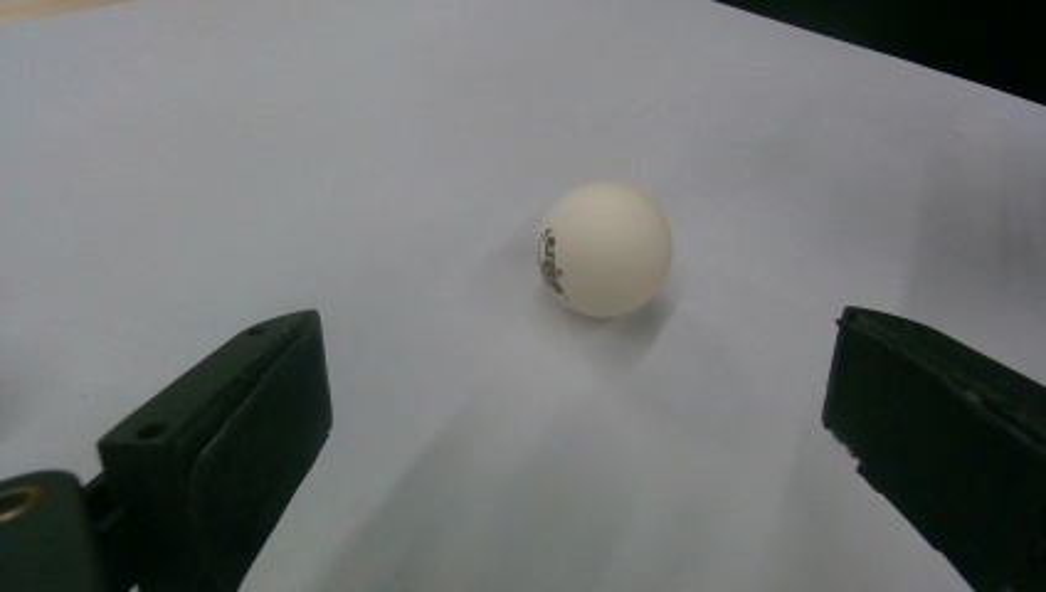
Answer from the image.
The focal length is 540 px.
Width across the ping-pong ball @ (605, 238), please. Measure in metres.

0.038

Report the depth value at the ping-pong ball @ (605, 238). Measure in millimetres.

144

